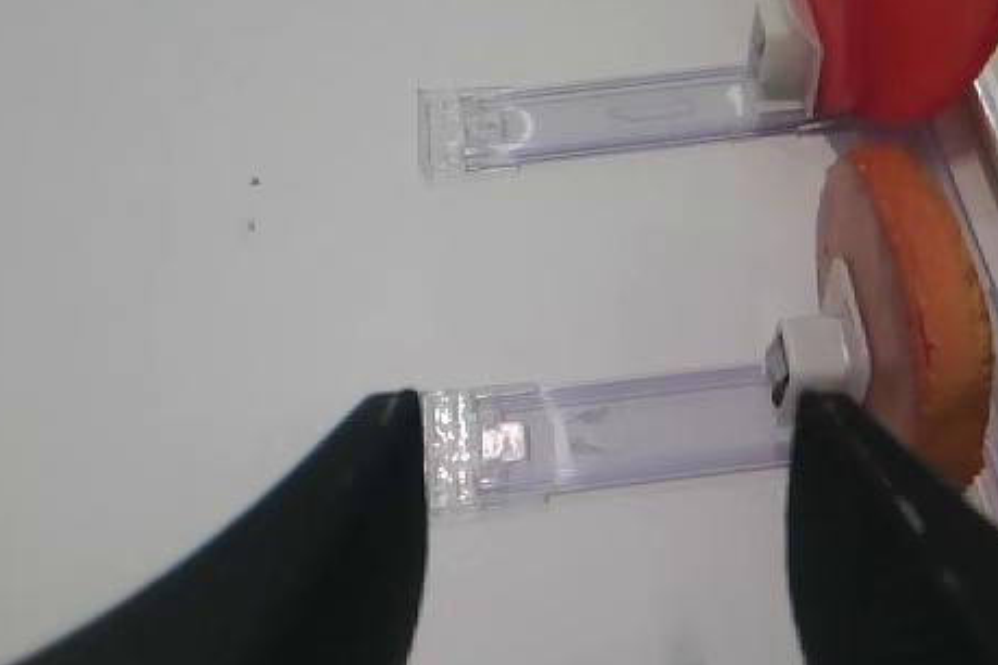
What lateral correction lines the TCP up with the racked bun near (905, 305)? Right by 2.8 in.
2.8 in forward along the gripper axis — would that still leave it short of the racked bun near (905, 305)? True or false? True.
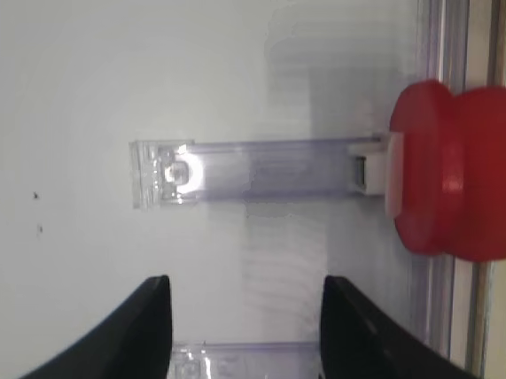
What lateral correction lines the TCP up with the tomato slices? Right by 3.3 in.
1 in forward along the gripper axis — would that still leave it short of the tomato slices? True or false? True.
